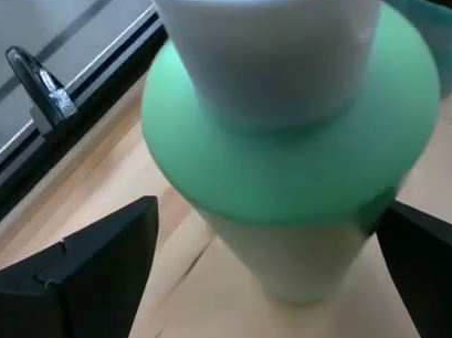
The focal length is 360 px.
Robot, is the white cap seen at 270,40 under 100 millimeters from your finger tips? yes
